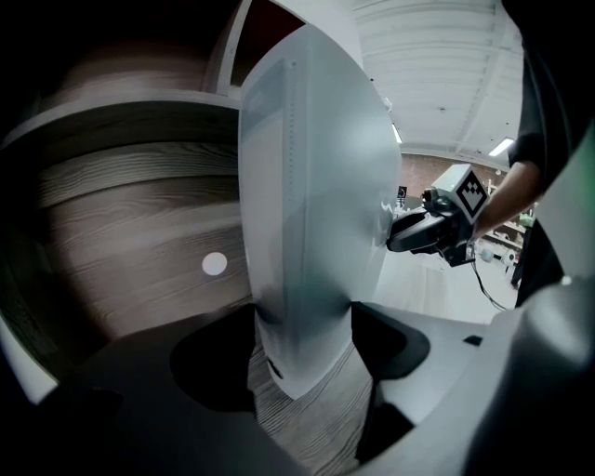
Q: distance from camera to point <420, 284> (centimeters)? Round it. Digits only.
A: 37
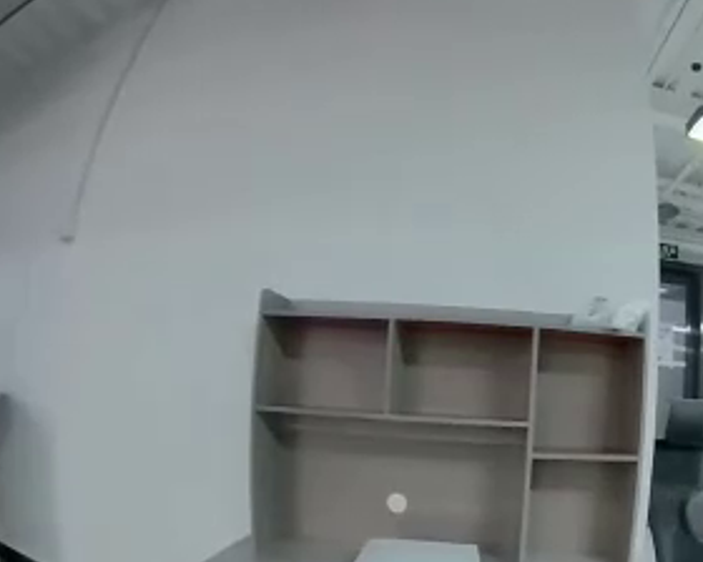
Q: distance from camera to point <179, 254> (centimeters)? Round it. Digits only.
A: 128
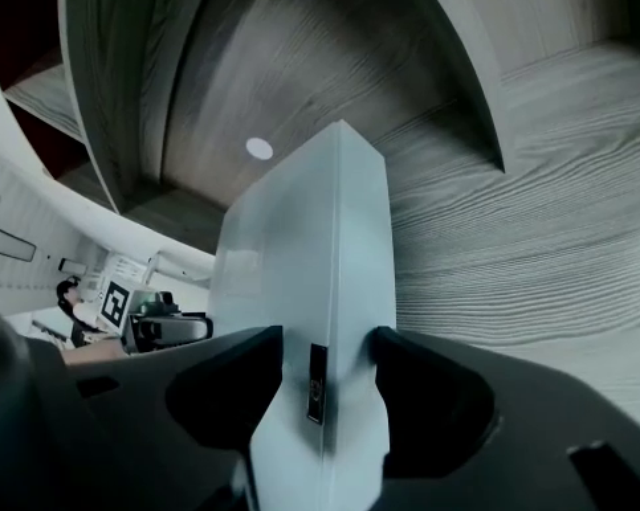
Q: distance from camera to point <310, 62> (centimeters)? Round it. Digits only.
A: 17
